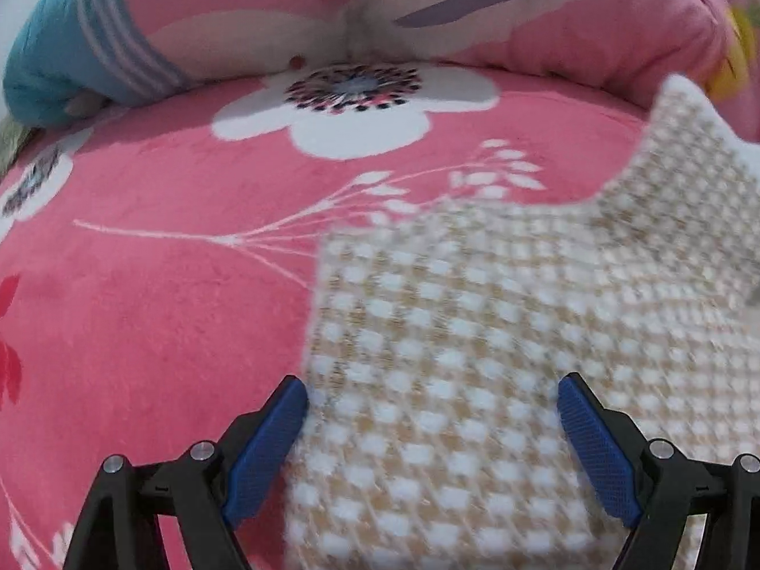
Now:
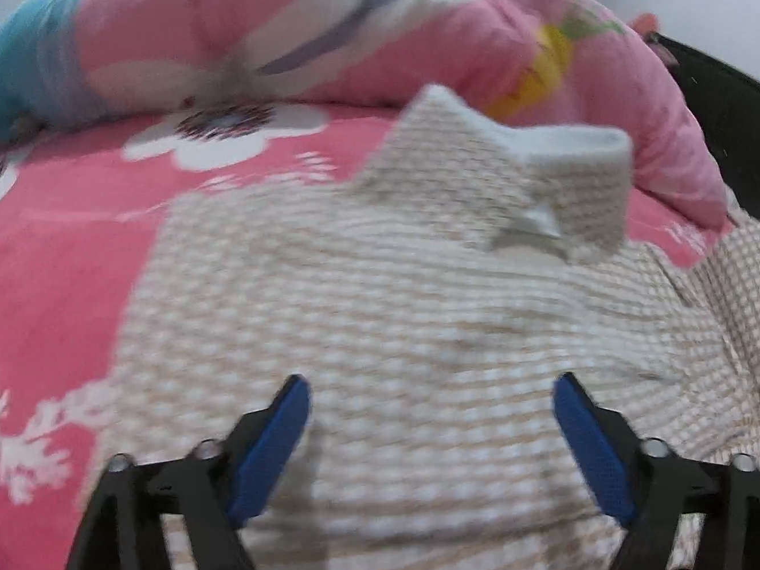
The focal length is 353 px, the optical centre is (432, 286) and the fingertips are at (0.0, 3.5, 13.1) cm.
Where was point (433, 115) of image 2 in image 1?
[690, 122]
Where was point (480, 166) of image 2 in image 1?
[740, 203]
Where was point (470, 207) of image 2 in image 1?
[731, 260]
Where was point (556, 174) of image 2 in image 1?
out of view
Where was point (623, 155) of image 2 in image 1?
out of view
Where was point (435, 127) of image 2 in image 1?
[695, 141]
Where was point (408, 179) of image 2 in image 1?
[671, 215]
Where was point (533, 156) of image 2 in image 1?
out of view
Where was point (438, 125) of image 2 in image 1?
[697, 138]
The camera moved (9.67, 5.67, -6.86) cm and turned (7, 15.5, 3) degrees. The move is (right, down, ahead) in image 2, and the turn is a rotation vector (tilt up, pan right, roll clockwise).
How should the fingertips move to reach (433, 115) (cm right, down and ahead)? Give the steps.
Match in image 1: (690, 122)
Lens distortion: too large to triangulate
Depth by eye: about 25.7 cm
Right of the camera: about 0.0 cm
Down from the camera: about -13.5 cm
Offset = (right, down, depth) - fingertips = (0.0, -13.5, 25.7) - (0.0, 3.5, 13.1) = (0.0, -17.0, 12.6) cm
Is that point where the fingertips would close? no
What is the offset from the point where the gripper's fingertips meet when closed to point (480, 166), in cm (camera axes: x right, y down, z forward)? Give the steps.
Match in image 1: (740, 203)
Lens distortion: too large to triangulate
Depth by eye: about 25.9 cm
Right of the camera: about 3.7 cm
Down from the camera: about -9.3 cm
Offset = (right, down, depth) - fingertips = (3.7, -9.3, 25.9) - (0.0, 3.5, 13.1) = (3.7, -12.8, 12.8) cm
Is that point where the fingertips would close? no
